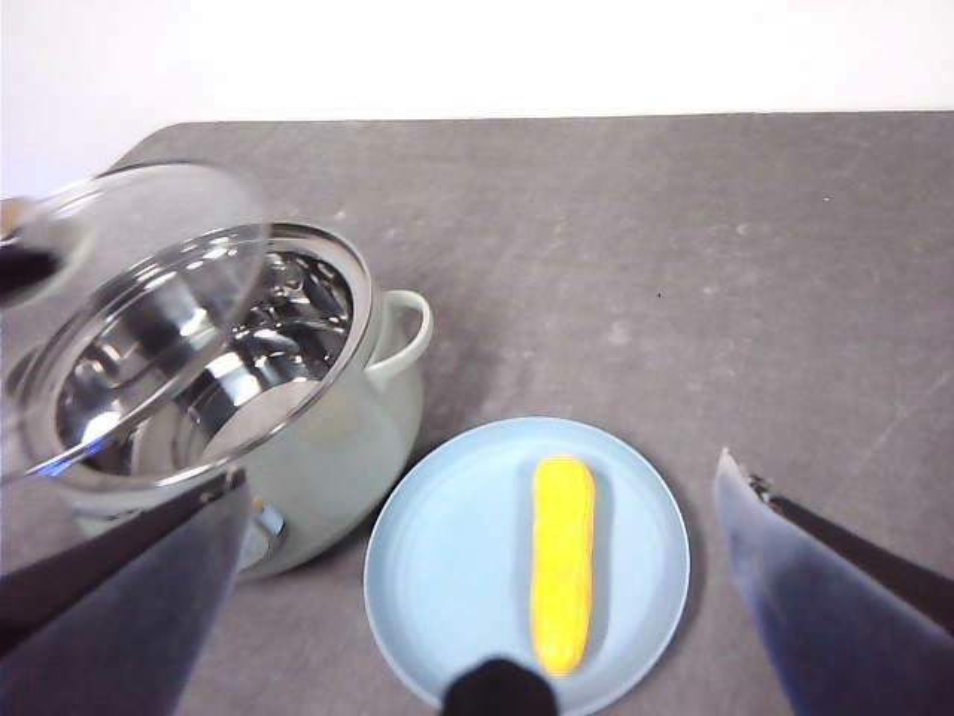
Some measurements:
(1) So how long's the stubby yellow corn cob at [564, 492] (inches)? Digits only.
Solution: 5.0
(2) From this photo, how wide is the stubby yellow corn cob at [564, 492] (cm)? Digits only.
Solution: 3.3
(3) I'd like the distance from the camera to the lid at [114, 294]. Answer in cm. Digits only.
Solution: 47.3
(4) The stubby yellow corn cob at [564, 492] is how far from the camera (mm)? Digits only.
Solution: 413
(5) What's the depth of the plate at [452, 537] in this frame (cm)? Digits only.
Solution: 44.4
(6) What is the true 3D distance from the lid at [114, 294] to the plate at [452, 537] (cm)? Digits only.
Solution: 29.0
